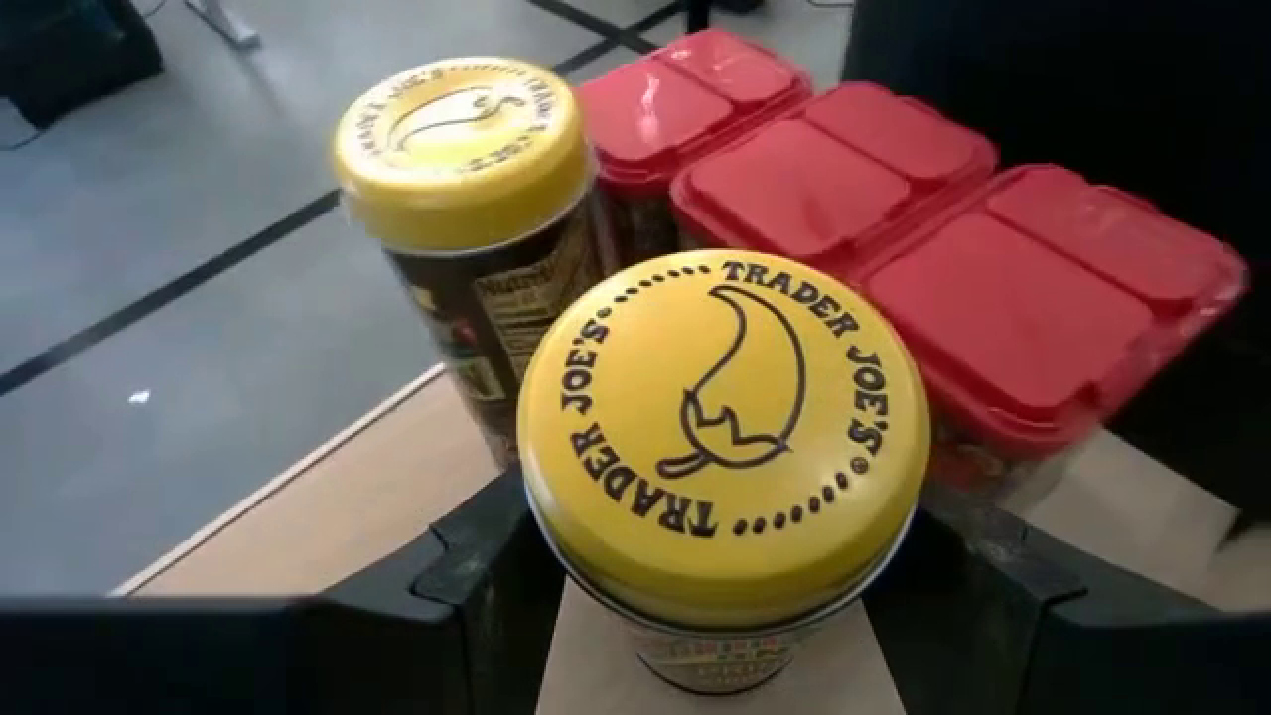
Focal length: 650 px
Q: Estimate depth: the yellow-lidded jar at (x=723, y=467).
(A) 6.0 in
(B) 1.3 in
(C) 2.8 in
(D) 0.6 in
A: (C) 2.8 in
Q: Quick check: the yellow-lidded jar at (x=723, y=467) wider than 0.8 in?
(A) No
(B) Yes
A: (B) Yes
